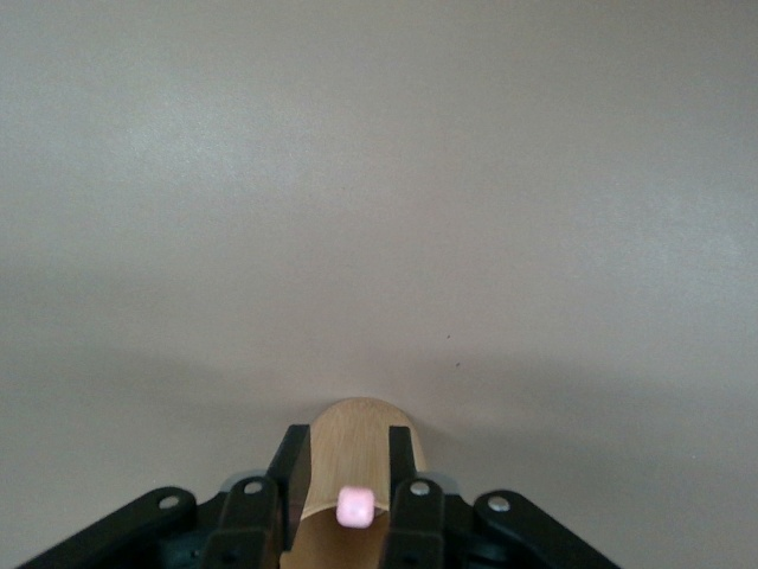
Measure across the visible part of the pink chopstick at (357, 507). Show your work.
Actual size: about 1.2 cm
Opposite edges: (336, 507), (376, 507)
Size in the image = 376 - 336 = 40 px
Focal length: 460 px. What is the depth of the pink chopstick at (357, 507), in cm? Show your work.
Depth = focal length * actual size / size in the image = 460 * 1.2 / 40 = 13.8 cm
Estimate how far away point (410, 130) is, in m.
0.289
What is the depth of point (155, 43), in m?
0.287
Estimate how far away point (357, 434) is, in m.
0.242
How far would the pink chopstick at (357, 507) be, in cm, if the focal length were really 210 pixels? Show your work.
Depth = focal length * actual size / size in the image = 210 * 1.2 / 40 = 6.3 cm
